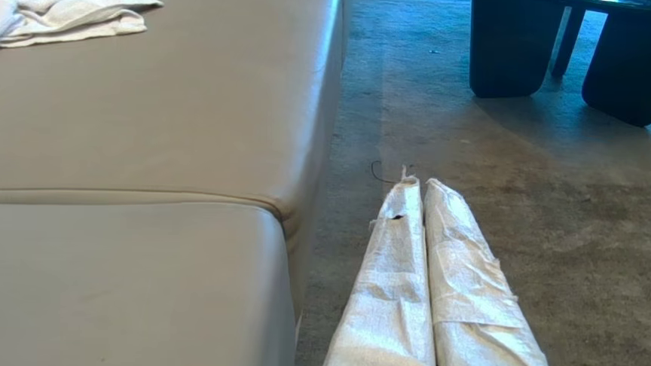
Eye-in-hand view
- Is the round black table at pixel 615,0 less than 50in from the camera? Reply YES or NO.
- YES
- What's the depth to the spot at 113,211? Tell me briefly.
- Looks like 20.2in.
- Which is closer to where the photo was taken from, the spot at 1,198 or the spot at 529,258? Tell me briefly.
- Going with the spot at 1,198.
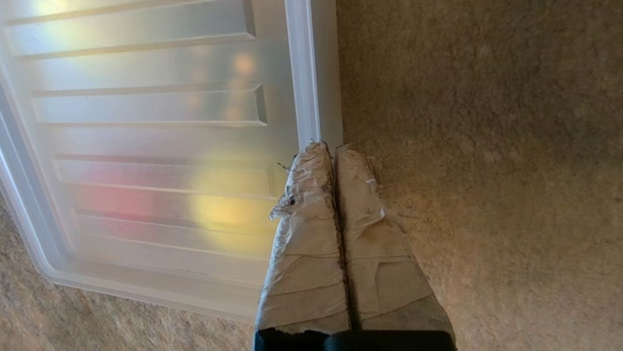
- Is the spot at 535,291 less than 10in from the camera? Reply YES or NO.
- YES
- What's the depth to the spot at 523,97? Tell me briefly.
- Looks like 6.8in.
